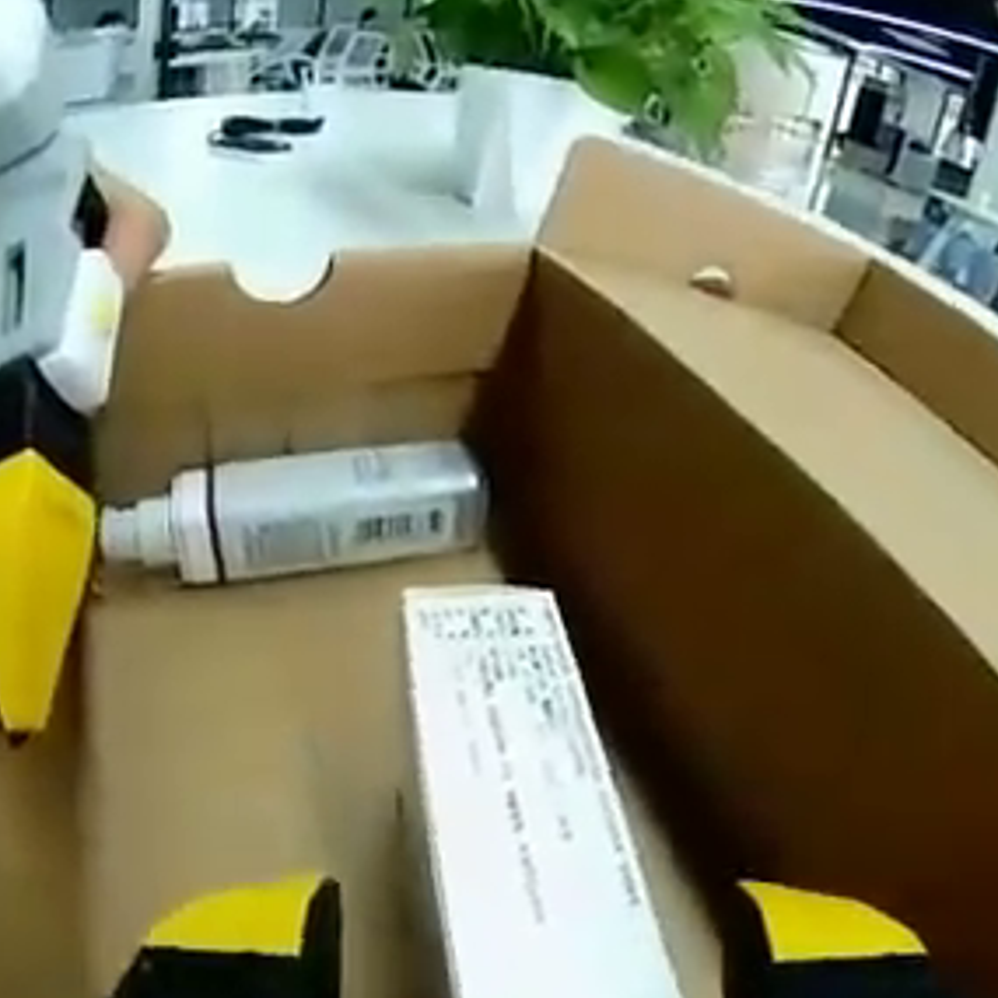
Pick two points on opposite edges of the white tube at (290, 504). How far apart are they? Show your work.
Actual span ≈ 3.4 cm
Edges: (285, 456), (299, 571)
Span in the image = √((299 - 285)² + (571 - 456)²) = 116 px
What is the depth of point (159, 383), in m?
0.186
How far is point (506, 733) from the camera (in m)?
0.106
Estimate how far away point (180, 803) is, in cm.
15.2
